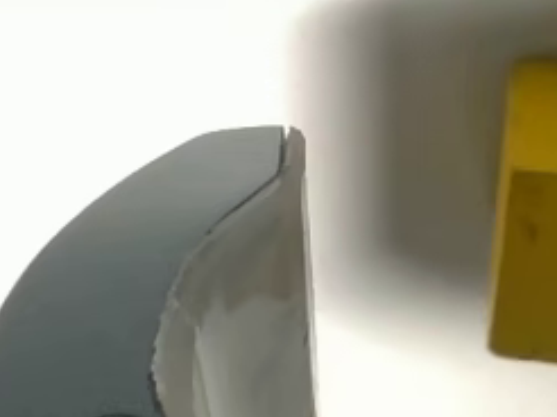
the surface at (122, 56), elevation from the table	0.0 cm
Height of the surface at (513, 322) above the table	4.2 cm
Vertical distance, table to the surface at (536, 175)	4.1 cm
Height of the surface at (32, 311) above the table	10.1 cm
